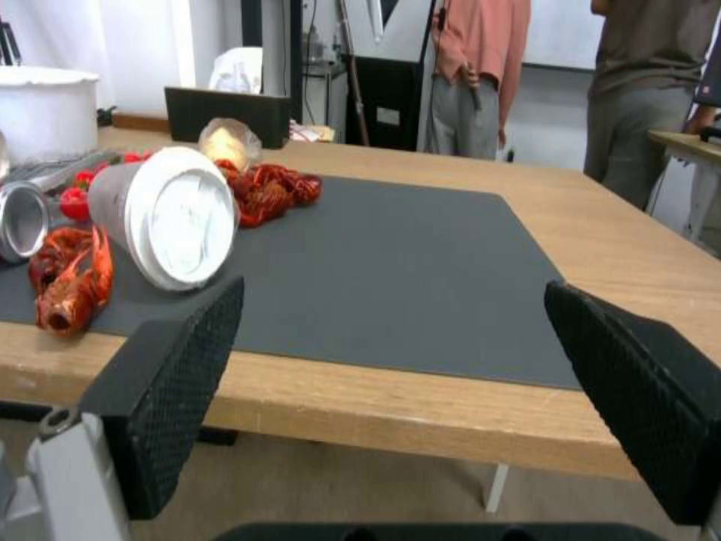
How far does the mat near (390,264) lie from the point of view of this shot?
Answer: About 35.5cm
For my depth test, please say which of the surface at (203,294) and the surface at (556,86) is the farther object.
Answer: The surface at (556,86)
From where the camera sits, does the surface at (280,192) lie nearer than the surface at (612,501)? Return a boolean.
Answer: True
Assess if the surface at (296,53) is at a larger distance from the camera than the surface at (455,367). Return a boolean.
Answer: True
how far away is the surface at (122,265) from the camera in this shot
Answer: About 31.7cm
